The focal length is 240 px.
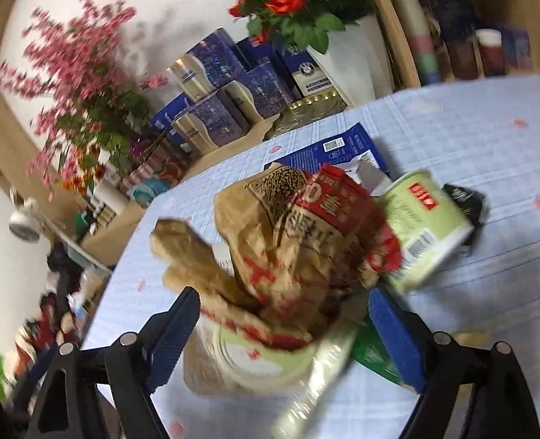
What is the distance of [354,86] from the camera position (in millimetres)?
418

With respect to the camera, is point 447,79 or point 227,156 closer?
point 447,79

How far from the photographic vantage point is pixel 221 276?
0.149 metres

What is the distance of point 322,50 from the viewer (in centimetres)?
31.0

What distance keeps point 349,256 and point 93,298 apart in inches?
45.07

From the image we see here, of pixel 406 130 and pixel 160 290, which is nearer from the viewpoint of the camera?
pixel 406 130

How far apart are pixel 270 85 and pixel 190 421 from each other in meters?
0.750

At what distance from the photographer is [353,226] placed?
12.2cm

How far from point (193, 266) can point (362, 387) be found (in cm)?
15.1

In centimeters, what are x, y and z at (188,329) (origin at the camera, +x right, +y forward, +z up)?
(-3.6, 9.4, -4.7)

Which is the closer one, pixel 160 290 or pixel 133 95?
pixel 160 290

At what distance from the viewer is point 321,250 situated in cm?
11.7

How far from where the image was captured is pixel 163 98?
87.3cm

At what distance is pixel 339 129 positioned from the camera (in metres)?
0.393

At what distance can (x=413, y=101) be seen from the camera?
1.109 ft

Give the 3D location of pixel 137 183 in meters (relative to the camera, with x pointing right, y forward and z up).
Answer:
(-0.448, 0.729, 0.122)

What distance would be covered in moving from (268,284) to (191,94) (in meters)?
0.736

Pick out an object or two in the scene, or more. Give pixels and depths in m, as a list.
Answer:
- pale green cup (422, 228): 0.125 m
- black wrapper (468, 201): 0.168 m
